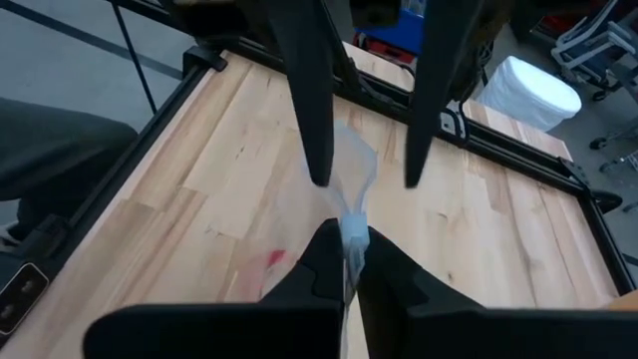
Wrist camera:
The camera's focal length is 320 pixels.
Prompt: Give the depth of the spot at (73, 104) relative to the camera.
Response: About 133.3 cm.

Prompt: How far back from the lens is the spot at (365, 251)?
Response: About 8.6 cm.

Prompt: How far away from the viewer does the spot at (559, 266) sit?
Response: About 50.1 cm.

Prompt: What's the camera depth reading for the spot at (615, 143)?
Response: About 297.2 cm.

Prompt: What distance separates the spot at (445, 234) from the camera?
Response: About 45.7 cm.

